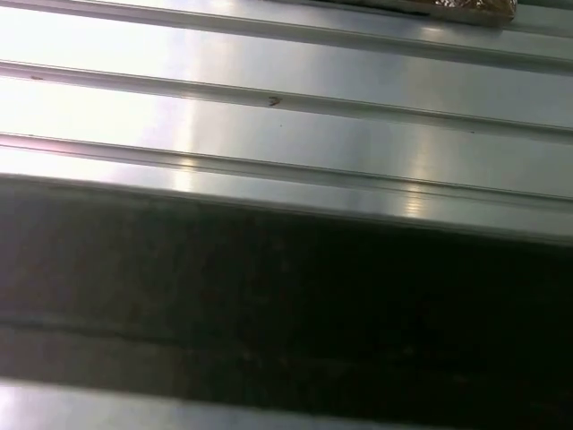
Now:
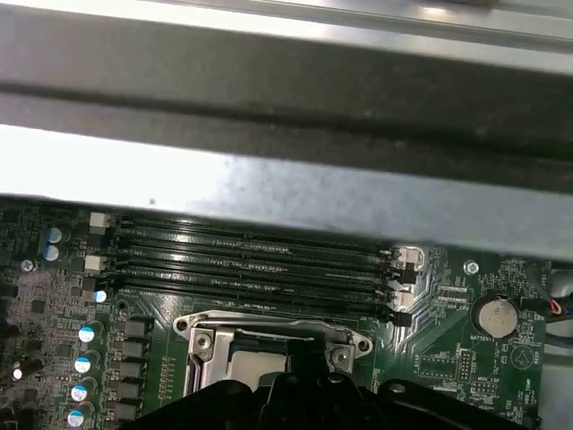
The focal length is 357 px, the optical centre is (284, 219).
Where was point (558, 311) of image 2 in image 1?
out of view
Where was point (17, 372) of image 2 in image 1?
out of view
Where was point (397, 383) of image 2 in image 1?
out of view
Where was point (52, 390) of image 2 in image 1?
out of view
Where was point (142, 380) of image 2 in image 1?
out of view
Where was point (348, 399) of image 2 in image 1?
out of view
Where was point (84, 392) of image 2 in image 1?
out of view
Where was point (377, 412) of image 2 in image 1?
out of view
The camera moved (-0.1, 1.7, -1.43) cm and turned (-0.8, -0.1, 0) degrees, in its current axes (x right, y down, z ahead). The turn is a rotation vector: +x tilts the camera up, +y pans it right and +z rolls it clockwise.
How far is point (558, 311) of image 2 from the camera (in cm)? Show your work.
Match in image 1: out of view, so can't triangulate
Depth ≈ 16.4 cm
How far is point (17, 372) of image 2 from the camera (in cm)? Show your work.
Match in image 1: out of view, so can't triangulate
Depth ≈ 16.8 cm
